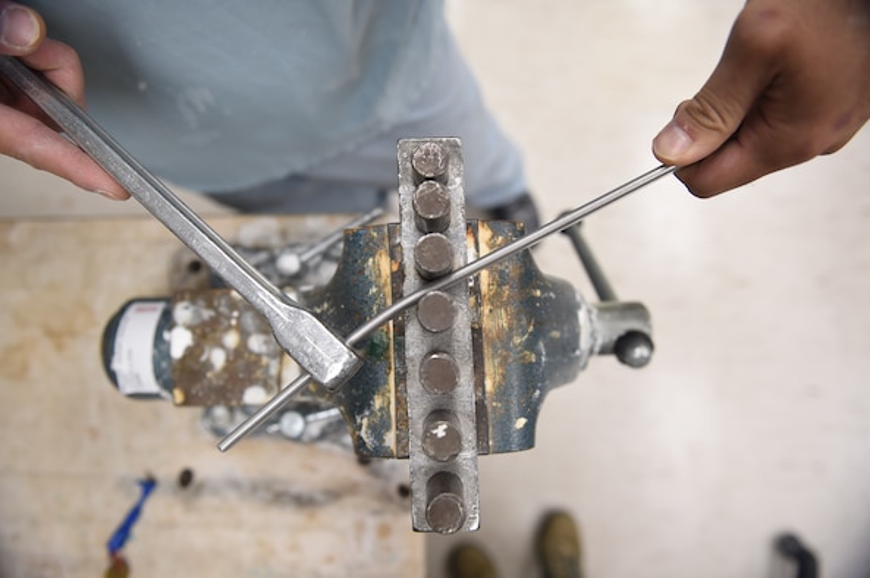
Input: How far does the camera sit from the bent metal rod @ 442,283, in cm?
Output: 36.5 cm.
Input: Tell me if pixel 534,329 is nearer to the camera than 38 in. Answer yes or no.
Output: Yes.
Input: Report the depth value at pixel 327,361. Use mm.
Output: 366 mm.
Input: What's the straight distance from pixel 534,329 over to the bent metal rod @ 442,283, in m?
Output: 0.091 m.
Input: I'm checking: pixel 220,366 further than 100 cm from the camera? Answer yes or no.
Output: No.
